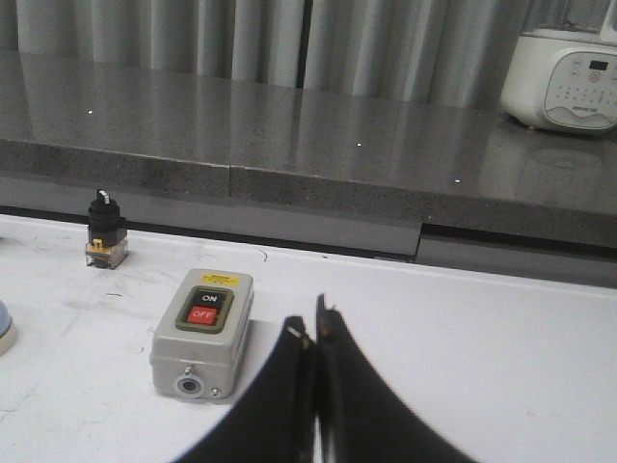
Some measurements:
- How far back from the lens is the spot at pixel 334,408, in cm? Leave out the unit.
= 7.5
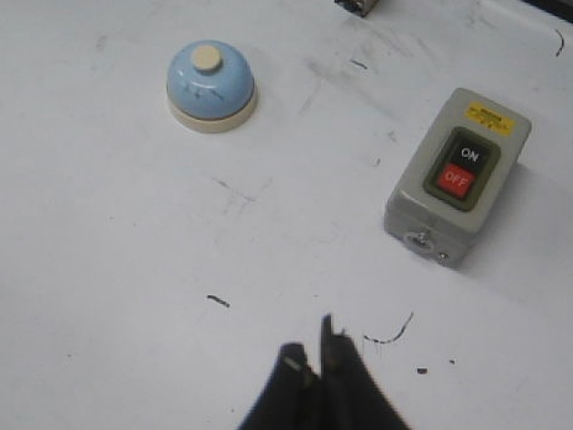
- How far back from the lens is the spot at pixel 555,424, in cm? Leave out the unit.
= 35.2
